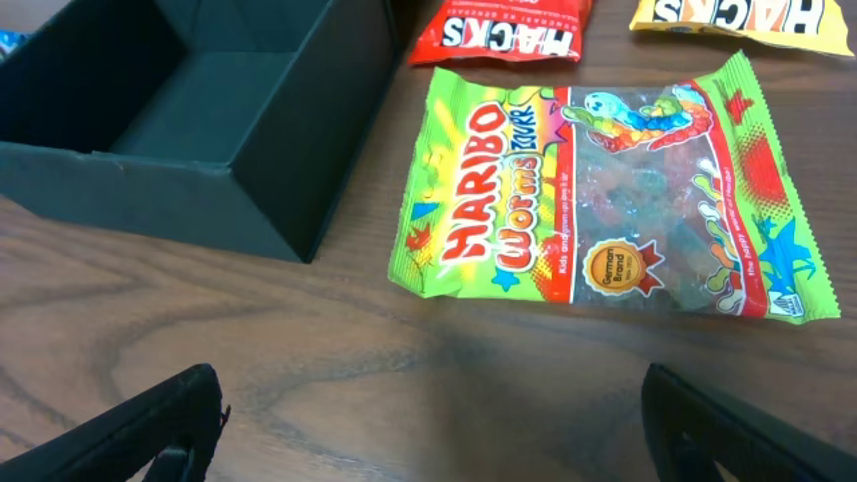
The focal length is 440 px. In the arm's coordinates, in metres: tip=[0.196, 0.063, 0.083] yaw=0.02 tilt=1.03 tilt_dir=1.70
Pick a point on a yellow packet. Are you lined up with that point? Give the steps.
Yellow packet: at (793, 24)
Where the gripper would land if lowered straight down: (467, 457)
Offset right in the image: about 0.199 m
Offset up in the image: about 0.219 m
Image right, in the arm's axes = (cos(yaw), sin(yaw)) = (cos(0.02), sin(0.02)) = (1.000, 0.020)
Image up, in the arm's axes = (-sin(yaw), cos(yaw)) = (-0.020, 1.000)
Move = offset right * image right + offset up * image up = 0.199 * (1.000, 0.020) + 0.219 * (-0.020, 1.000) = (0.195, 0.223) m
New position = tip + move = (0.196, 0.063) + (0.195, 0.223) = (0.391, 0.286) m
Distance to move = sqrt(0.195^2 + 0.223^2) = 0.296 m
Lined up (within 0.02 m)? 0.296 >= 0.02, so no
